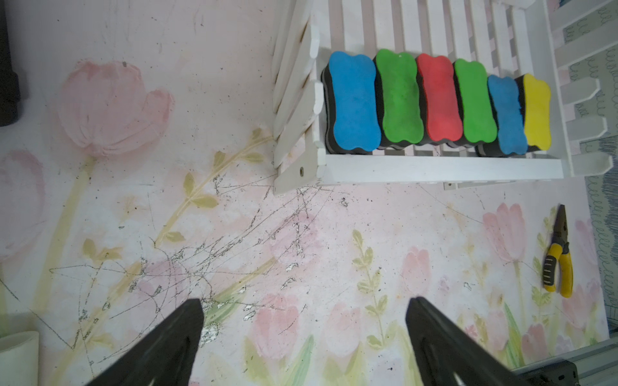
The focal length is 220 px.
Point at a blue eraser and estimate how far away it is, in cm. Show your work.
Location: (348, 75)
Endpoints: (348, 55), (354, 153)
Apparent span = sqrt((354 - 348)^2 + (153 - 55)^2) = 98 px
Real span: about 7.0 cm
Distance from the camera = focal length * real span / apparent span = 220 * 7.0 / 98 = 15.7 cm
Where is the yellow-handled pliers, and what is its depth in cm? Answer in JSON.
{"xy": [558, 255], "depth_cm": 40.1}
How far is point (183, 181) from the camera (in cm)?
26.2
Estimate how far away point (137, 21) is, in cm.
26.5
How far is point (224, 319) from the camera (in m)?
0.258
